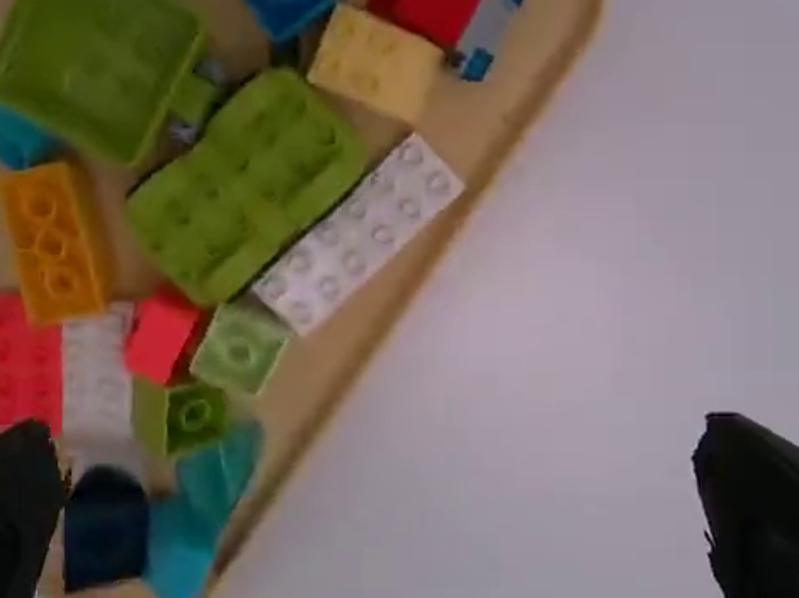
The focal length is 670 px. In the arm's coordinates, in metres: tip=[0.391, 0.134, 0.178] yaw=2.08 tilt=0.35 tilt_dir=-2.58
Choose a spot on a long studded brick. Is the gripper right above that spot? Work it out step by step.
Long studded brick: pixel (354, 233)
Where the gripper would land: (389, 249)
Error right in the image ≈ -0.015 m
Error up in the image ≈ 0.006 m
Image right, in the arm's axes = (cos(yaw), sin(yaw)) = (cos(2.08), sin(2.08)) = (-0.487, 0.873)
Image up, in the arm's axes = (-sin(yaw), cos(yaw)) = (-0.873, -0.487)
Move = error right × image right + error up × image up = -0.015 × (-0.487, 0.873) + 0.006 × (-0.873, -0.487) = (0.002, -0.016) m
New position = tip + move = (0.391, 0.134) + (0.002, -0.016) = (0.393, 0.118) m
Distance to move = √(0.002² + (-0.016)²) = 0.016 m
Lined up (within 0.02 m)? 0.016 < 0.02, so yes
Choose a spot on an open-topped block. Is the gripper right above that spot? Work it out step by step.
Open-topped block: pixel (94, 51)
Where the gripper would land: (389, 249)
Error right in the image ≈ -0.108 m
Error up in the image ≈ 0.079 m
Image right, in the arm's axes = (cos(yaw), sin(yaw)) = (cos(2.08), sin(2.08)) = (-0.487, 0.873)
Image up, in the arm's axes = (-sin(yaw), cos(yaw)) = (-0.873, -0.487)
Move = error right × image right + error up × image up = -0.108 × (-0.487, 0.873) + 0.079 × (-0.873, -0.487) = (-0.016, -0.133) m
New position = tip + move = (0.391, 0.134) + (-0.016, -0.133) = (0.375, 0.001) m
Distance to move = √((-0.016)² + (-0.133)²) = 0.134 m
Lined up (within 0.02 m)? 0.134 ≥ 0.02, so no
